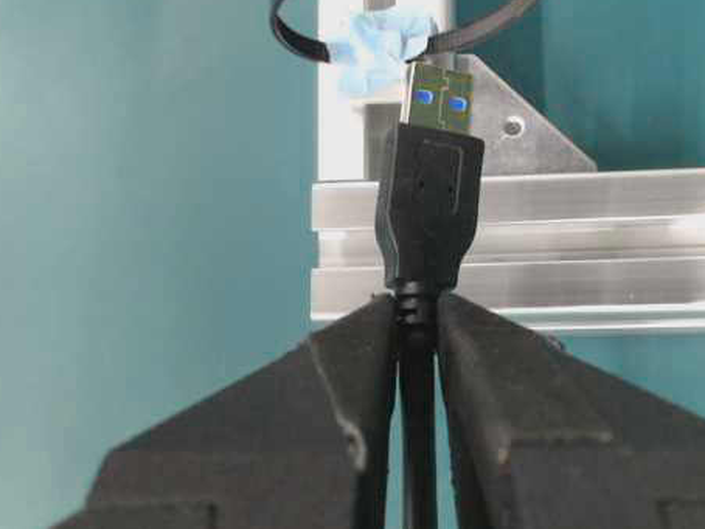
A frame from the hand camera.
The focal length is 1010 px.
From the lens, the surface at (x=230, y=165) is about 25.5 cm away.
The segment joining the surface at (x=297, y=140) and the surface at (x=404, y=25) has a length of 4.9 cm.
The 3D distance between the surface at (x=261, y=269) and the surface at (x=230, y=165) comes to 2.9 cm.
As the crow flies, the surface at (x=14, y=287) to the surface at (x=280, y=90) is 8.2 cm.
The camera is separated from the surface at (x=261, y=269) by 24.6 cm.
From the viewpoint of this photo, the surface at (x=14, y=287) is 25.4 cm away.
